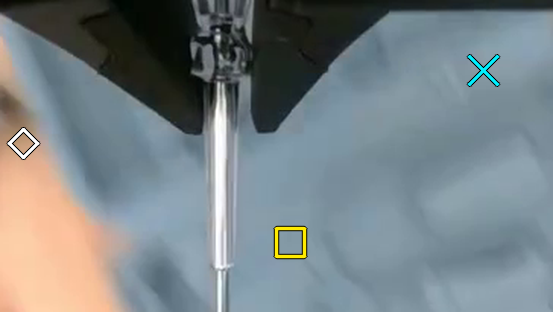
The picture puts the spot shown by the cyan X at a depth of 7.6 in.
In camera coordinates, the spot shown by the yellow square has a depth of 7.7 in.
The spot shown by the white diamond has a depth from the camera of 8.6 in.
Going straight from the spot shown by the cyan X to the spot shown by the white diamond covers 7.7 in.
